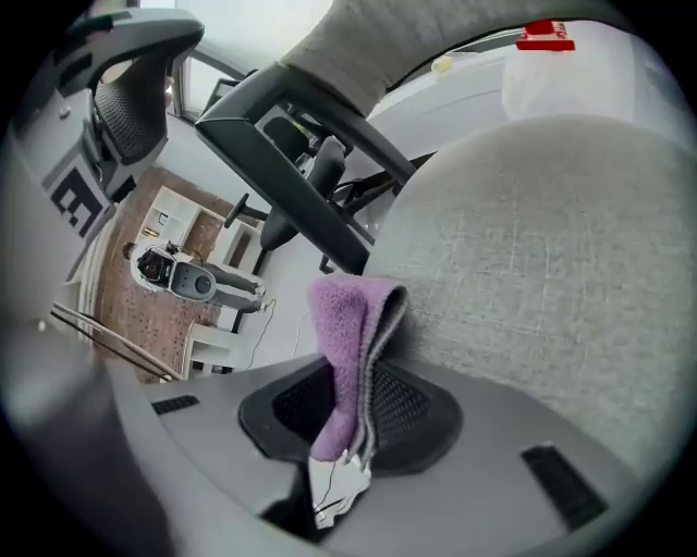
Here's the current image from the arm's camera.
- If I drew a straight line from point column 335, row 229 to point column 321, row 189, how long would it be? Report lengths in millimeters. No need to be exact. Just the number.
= 445
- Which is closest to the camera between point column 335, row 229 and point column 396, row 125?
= point column 335, row 229
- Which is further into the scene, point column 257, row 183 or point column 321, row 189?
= point column 321, row 189
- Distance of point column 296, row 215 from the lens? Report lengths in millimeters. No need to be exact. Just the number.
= 133
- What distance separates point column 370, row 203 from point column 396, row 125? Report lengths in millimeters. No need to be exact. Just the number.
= 487
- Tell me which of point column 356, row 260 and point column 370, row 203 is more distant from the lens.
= point column 370, row 203
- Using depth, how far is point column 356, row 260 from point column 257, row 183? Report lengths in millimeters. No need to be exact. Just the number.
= 115
